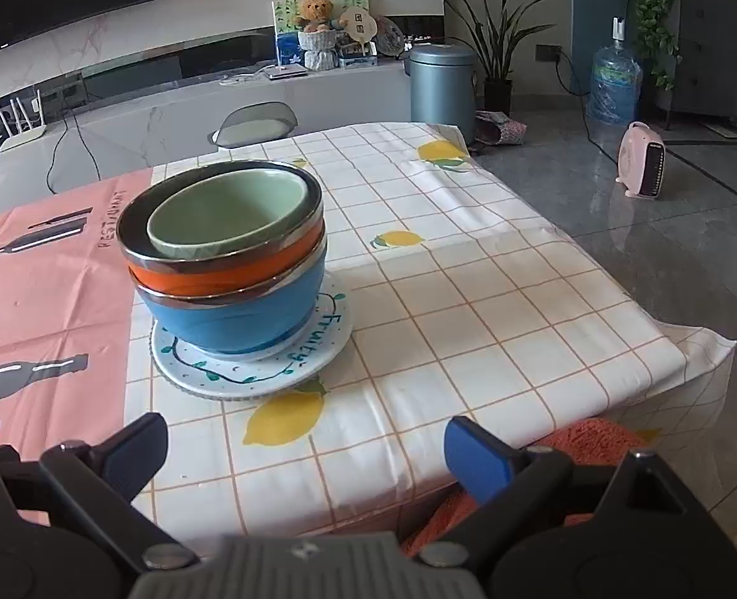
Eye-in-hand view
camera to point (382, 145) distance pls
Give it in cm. About 63.2 centimetres.
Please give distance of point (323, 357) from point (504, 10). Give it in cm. About 188.1 centimetres.
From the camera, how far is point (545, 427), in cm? About 26.6 centimetres.
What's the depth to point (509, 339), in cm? About 32.5 centimetres.
